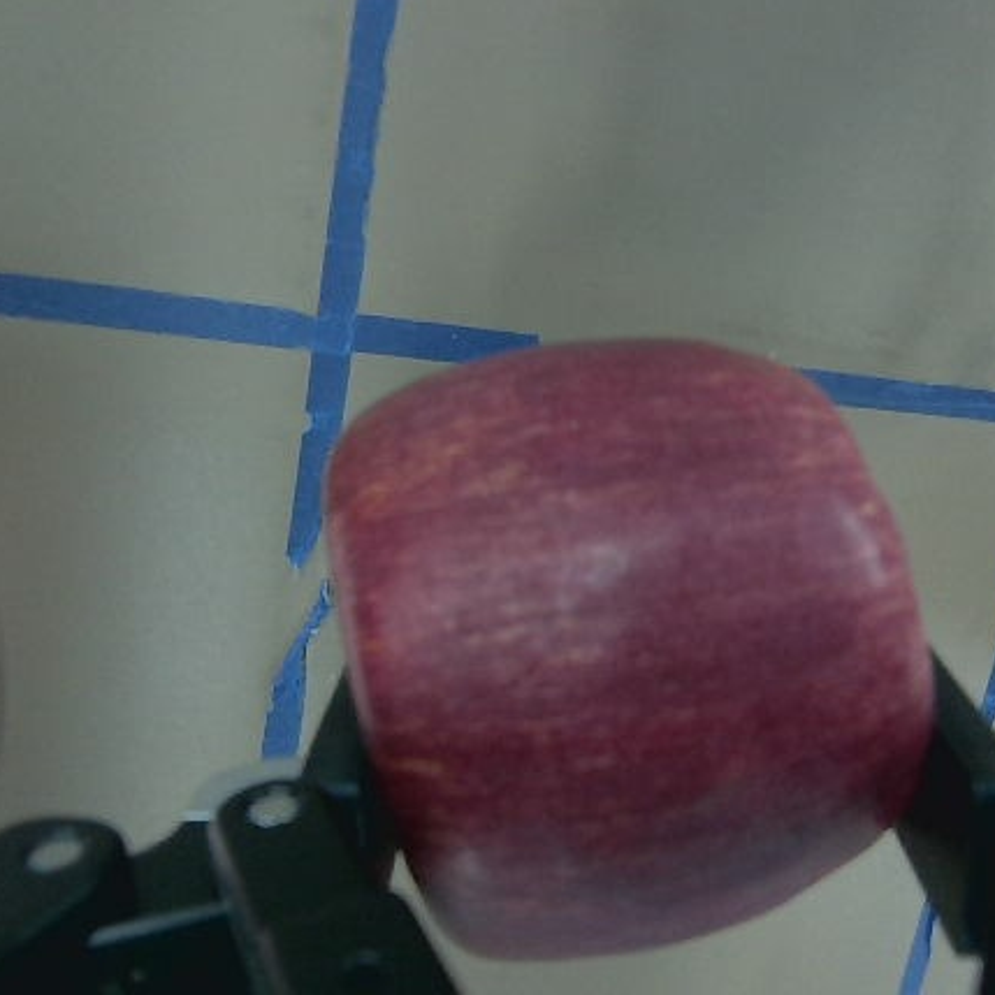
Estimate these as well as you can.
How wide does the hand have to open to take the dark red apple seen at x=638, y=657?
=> Around 0.065 m, I'd say.
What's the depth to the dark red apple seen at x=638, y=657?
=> About 0.115 m from the camera.
